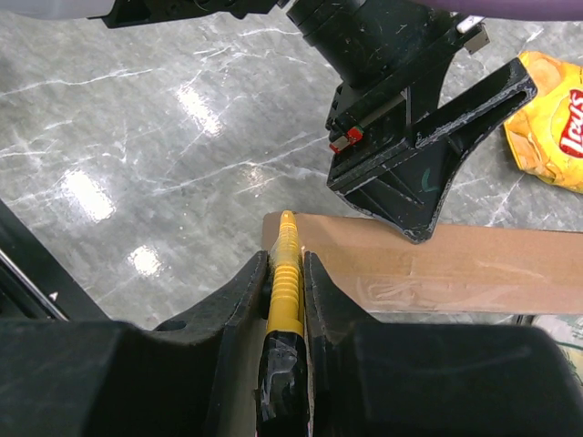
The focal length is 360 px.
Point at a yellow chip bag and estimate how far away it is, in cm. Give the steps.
Location: (545, 131)
Endpoints: (543, 54), (543, 179)
Span in the image = 179 - 54 = 125 px
Actual span: about 15.8 cm
Distance = focal length * actual span / span in the image = 360 * 15.8 / 125 = 45.5 cm
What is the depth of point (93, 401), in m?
0.030
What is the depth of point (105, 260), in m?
0.377
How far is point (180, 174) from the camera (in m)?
0.391
